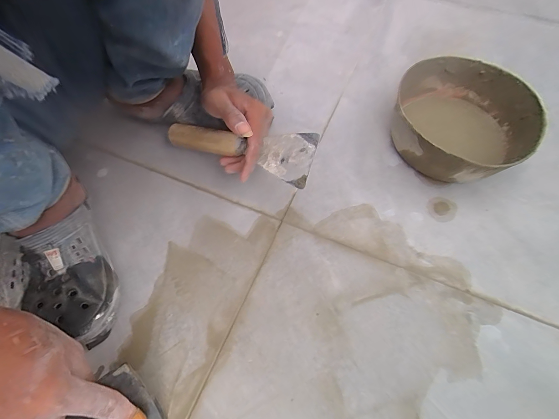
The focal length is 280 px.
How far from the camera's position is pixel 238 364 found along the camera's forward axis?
0.299 metres

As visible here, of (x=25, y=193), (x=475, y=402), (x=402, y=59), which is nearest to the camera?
(x=25, y=193)

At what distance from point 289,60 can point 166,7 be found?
0.960ft

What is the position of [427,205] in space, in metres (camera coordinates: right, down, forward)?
(0.200, -0.006, 0.377)

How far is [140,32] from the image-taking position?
26.4cm

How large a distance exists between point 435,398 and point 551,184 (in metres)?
0.338

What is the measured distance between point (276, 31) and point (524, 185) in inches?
19.54

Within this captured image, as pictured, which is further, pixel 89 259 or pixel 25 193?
pixel 89 259

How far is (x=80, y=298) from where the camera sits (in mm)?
291

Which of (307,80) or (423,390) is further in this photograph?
(307,80)

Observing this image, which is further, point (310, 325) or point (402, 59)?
point (402, 59)

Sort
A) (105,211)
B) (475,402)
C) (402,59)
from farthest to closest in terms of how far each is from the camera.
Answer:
(402,59)
(105,211)
(475,402)

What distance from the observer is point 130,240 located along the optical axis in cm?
36.1

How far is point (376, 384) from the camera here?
0.940 feet

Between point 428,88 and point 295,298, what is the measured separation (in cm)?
37.4

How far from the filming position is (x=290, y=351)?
0.992 feet

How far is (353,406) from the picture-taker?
27.8cm

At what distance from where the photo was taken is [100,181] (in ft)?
1.318

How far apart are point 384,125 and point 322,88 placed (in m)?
0.126

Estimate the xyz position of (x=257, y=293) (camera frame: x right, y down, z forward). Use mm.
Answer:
(-26, 100, 329)

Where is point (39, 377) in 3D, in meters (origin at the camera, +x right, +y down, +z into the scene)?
(-0.172, 0.120, 0.200)

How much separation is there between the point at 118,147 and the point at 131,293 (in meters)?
0.228

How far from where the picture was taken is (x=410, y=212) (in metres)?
0.374
